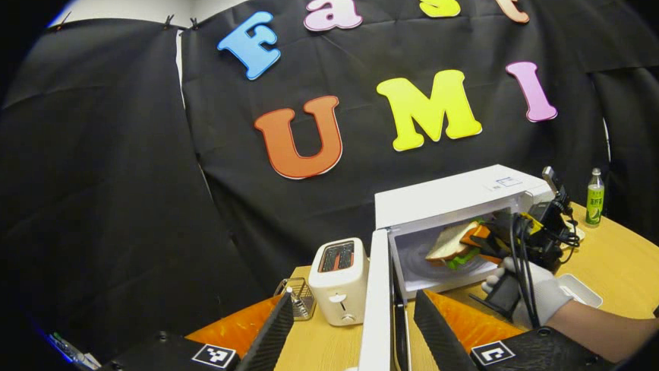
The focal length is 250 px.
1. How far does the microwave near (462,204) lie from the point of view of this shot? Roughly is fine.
Approximately 0.42 meters
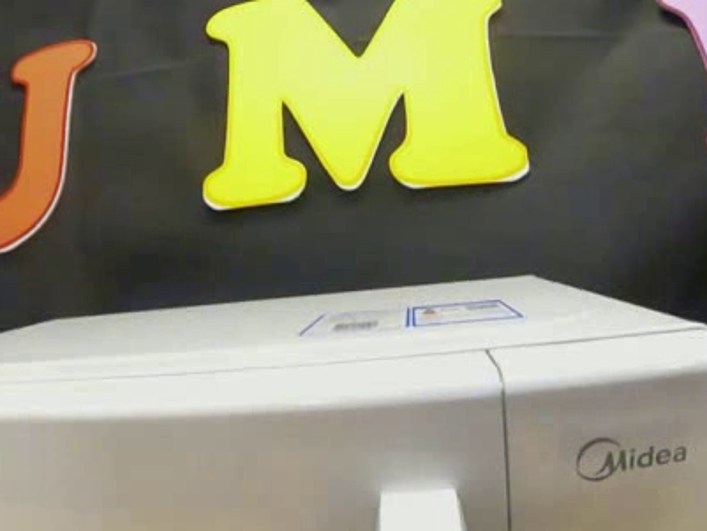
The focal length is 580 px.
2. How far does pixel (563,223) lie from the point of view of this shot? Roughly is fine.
Approximately 0.56 meters
